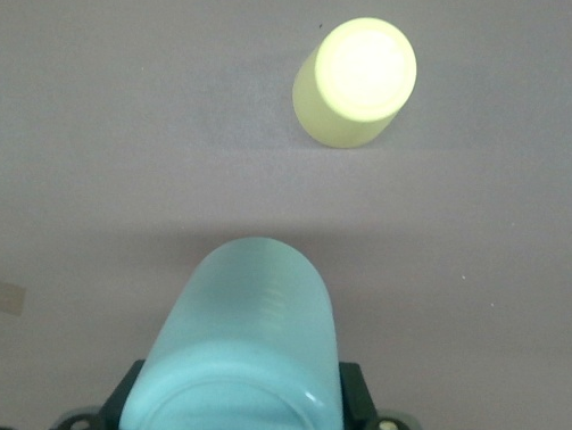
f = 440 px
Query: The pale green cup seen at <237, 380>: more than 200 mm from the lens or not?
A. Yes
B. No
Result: B
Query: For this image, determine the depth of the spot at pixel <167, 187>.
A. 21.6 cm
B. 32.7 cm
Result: B
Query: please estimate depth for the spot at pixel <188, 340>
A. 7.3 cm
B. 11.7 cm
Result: B
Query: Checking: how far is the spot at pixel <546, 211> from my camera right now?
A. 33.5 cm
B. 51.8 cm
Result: A
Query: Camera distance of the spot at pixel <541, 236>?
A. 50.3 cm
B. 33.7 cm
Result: B
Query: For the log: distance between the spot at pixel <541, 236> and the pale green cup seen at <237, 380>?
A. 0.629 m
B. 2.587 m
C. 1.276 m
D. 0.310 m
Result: D
